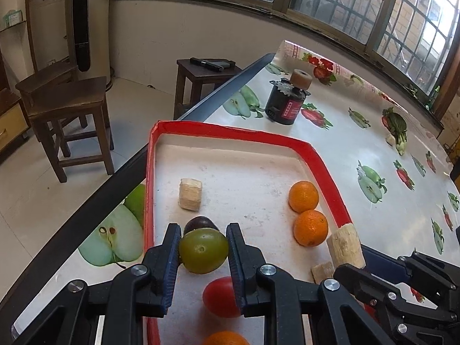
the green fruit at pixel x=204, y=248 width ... 0.026 metres
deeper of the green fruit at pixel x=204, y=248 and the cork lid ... the cork lid
